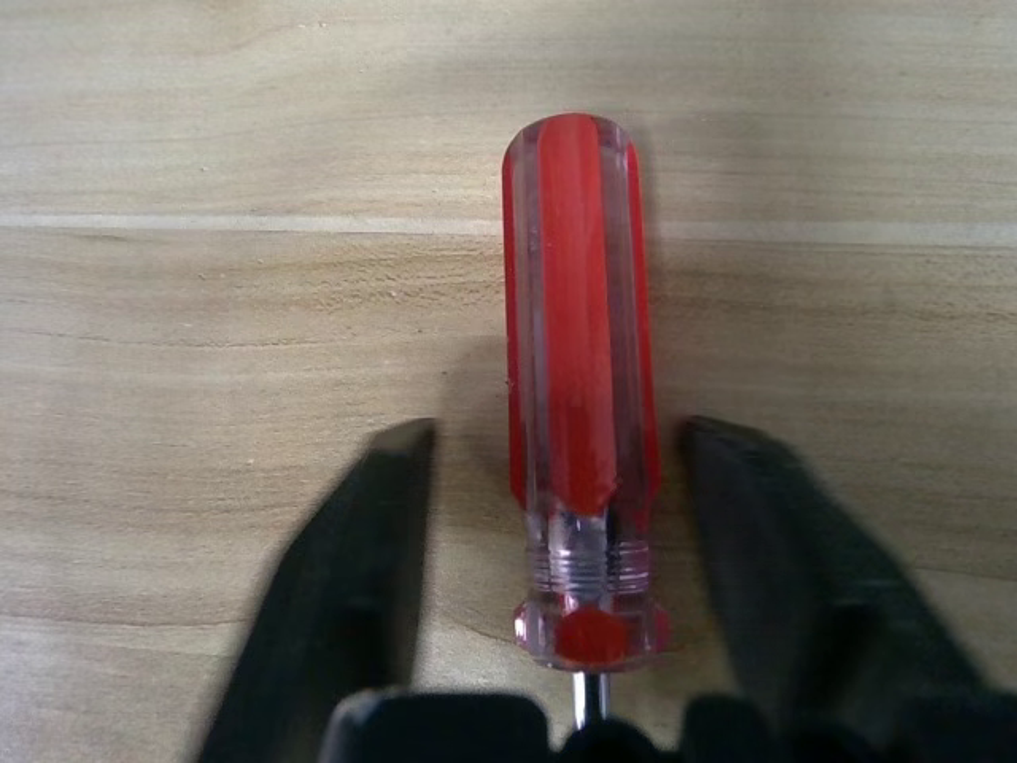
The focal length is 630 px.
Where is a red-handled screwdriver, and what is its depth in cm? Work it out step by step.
Pixel: (580, 399)
Edges: (508, 421), (655, 415)
Size in the image = sqrt((655 - 508)**2 + (421 - 415)**2) = 147 px
Actual size ~ 2.3 cm
Distance from the camera = focal length * actual size / size in the image = 630 * 2.3 / 147 = 9.9 cm
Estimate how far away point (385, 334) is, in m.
0.120
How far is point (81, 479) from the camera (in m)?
0.122
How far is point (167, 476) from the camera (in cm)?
12.0
